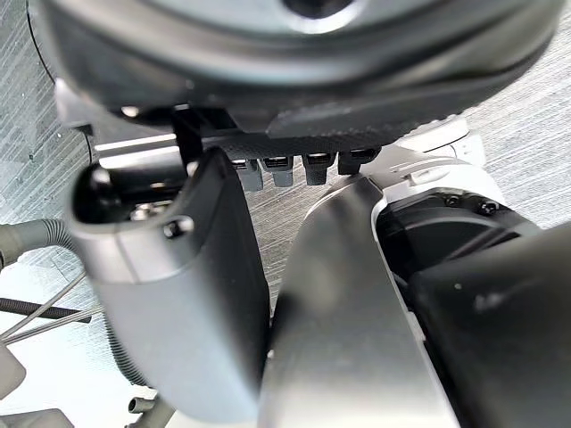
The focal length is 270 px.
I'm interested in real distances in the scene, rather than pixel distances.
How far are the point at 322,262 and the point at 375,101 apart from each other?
0.166ft

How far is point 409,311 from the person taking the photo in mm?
62

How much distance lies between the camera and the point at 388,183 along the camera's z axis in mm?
169

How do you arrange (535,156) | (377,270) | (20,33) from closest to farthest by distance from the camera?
(377,270) → (535,156) → (20,33)

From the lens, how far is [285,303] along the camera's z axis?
7.8cm

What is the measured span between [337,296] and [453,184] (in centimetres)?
14.9

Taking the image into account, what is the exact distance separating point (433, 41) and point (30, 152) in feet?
4.27

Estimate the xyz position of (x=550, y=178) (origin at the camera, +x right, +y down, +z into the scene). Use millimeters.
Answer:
(581, -87, 591)

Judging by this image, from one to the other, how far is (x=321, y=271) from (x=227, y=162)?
4.1cm

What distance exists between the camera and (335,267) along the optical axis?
3.14 inches

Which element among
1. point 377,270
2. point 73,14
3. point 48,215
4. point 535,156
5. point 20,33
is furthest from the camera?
point 48,215

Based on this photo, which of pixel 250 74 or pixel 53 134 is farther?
pixel 53 134

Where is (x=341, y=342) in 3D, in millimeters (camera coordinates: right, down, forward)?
(11, 28, 61)

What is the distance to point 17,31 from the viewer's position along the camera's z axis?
77.7cm

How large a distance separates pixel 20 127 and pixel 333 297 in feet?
4.26

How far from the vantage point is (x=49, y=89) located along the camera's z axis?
82.4 cm

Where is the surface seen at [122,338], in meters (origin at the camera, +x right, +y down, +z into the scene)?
(-0.032, 0.023, 0.052)

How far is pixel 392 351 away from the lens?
0.06m

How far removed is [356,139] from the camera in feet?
0.30

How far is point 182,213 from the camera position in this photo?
4.7cm

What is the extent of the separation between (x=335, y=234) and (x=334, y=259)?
15 millimetres

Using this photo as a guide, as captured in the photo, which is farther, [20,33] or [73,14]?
[20,33]

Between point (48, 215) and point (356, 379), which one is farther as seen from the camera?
point (48, 215)
